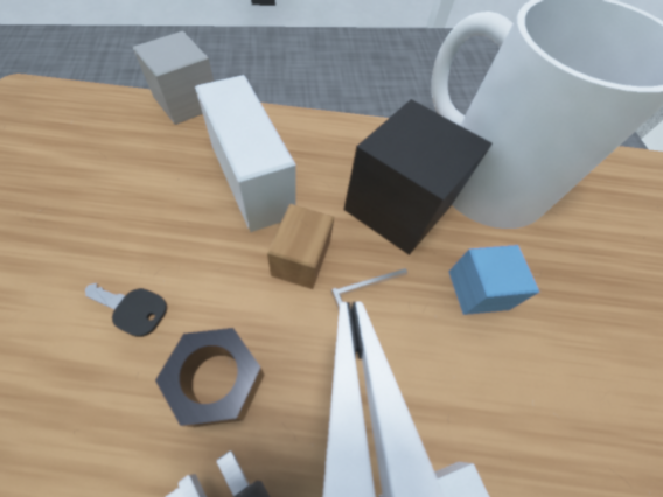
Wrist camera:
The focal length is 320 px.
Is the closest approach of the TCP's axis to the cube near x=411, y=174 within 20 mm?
no
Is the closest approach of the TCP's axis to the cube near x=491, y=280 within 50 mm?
no
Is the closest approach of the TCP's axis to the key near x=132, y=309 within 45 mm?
no
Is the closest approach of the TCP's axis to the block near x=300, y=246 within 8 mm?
no
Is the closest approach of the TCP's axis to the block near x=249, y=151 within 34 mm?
no
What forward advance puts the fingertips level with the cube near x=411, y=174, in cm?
6.2 cm
